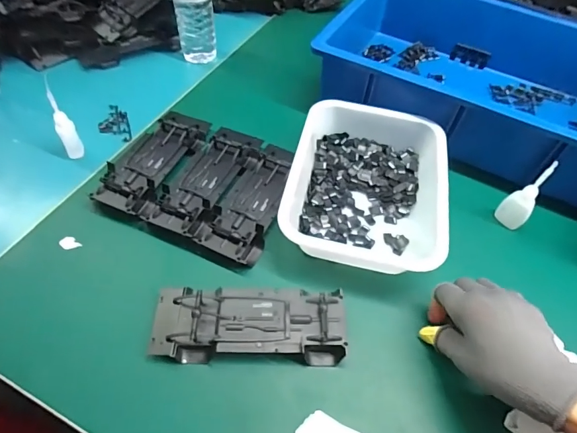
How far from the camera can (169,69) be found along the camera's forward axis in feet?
2.325

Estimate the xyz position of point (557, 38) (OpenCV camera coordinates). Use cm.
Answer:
(45.0, -29.9, 66.5)

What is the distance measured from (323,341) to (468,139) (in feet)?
1.174

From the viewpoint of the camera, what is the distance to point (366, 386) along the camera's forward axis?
0.394 metres

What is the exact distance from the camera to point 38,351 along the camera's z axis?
405 mm

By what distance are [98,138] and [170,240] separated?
22.4cm

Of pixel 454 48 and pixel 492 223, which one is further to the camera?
pixel 454 48

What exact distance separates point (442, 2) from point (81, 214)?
0.688 meters

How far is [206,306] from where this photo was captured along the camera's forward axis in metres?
0.421

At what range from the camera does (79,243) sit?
1.536ft

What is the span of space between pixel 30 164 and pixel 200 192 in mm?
257

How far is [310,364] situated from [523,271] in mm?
311

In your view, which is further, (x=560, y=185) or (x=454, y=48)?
(x=454, y=48)

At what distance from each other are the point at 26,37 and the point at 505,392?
84.0cm

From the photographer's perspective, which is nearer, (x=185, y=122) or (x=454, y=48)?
(x=185, y=122)

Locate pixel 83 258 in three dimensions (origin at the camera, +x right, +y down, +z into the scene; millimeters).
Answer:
(-238, 49, 462)

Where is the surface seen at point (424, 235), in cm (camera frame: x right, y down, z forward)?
(16.9, 2.3, 49.4)

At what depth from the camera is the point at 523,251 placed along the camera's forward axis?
0.516 m

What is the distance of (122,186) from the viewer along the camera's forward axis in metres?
0.488

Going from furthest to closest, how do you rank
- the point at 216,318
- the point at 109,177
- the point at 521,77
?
the point at 521,77, the point at 109,177, the point at 216,318

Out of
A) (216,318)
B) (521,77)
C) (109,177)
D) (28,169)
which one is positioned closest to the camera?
(216,318)

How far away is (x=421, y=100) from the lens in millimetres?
539

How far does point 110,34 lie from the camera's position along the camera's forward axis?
0.703 meters
